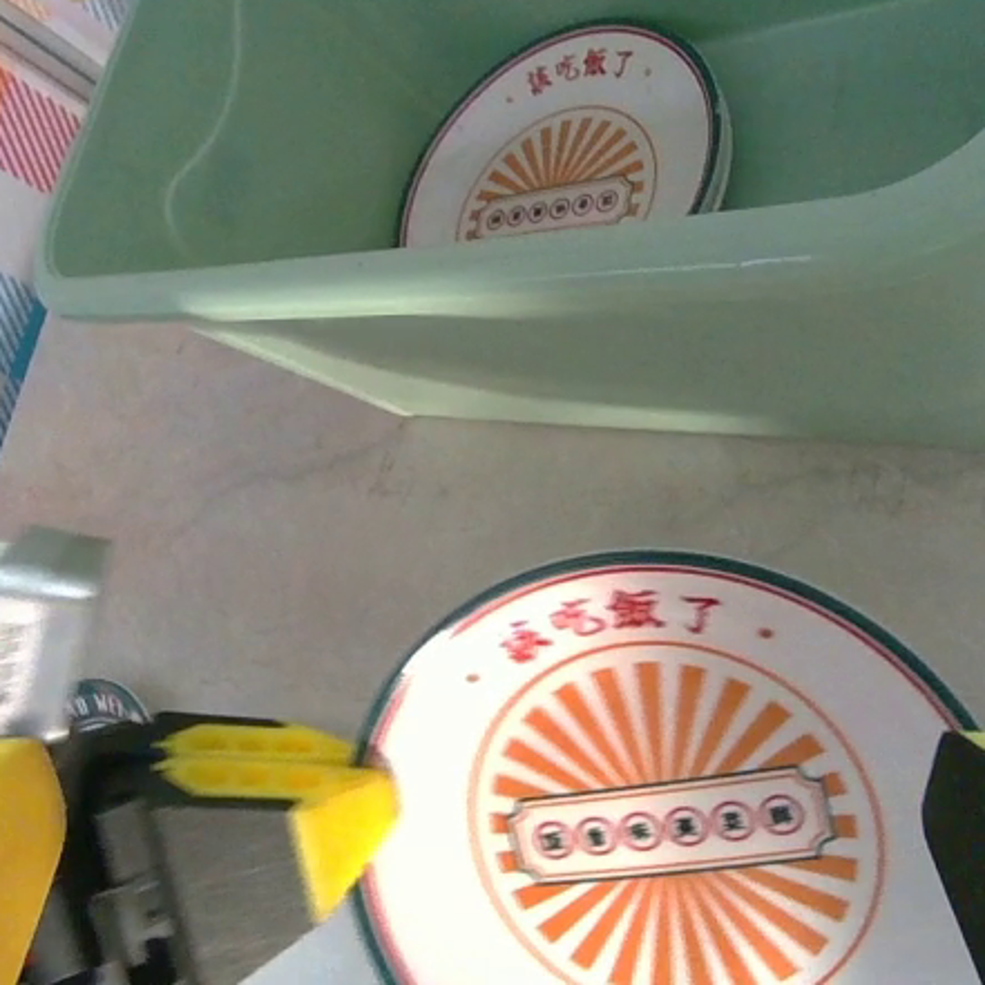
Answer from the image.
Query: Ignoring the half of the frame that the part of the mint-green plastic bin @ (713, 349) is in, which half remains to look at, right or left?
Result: Left
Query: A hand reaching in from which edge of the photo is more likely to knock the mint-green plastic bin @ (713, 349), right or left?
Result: Right
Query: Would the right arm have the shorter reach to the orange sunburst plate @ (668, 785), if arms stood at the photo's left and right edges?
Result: Yes
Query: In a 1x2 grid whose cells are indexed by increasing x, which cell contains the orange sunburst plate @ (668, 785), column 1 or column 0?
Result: Column 1
